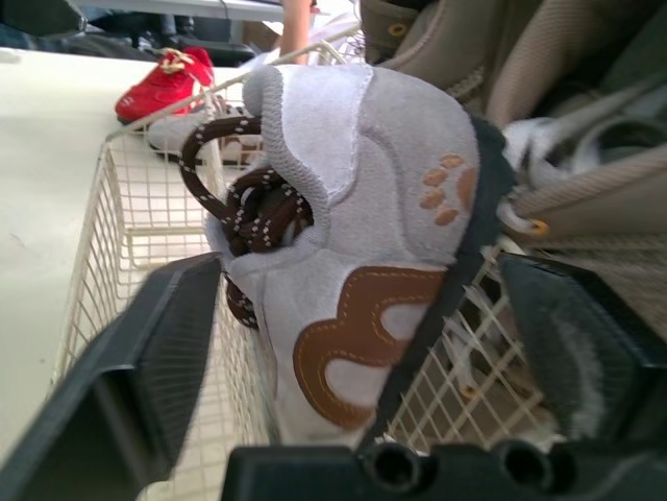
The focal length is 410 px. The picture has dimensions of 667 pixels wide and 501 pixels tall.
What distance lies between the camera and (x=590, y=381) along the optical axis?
0.069m

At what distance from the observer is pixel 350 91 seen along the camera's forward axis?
0.311 ft

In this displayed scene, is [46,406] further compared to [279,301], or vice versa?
[279,301]

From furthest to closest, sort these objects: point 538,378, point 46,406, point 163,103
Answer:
1. point 163,103
2. point 538,378
3. point 46,406

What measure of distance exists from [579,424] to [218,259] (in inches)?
3.40

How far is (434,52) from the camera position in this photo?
14.5 cm

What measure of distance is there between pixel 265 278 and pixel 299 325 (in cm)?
1.5

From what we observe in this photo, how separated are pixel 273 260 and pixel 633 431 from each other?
0.245 feet

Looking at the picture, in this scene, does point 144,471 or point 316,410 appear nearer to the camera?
point 144,471

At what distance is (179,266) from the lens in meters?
0.087

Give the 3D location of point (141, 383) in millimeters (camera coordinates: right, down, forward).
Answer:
(-29, 20, 59)

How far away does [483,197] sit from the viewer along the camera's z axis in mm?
100

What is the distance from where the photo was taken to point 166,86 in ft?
1.584

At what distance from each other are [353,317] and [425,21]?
113mm

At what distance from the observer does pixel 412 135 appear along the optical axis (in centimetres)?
9.4

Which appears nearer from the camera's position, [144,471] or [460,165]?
[144,471]

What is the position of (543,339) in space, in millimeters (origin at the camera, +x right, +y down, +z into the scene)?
(43, 19, 83)

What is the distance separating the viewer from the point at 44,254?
312 mm

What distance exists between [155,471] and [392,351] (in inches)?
2.39

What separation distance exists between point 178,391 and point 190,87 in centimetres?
51.1

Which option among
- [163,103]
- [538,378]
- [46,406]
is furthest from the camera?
[163,103]

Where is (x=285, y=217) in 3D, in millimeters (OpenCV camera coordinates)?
(-12, -7, 95)

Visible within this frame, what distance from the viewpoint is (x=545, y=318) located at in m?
0.082
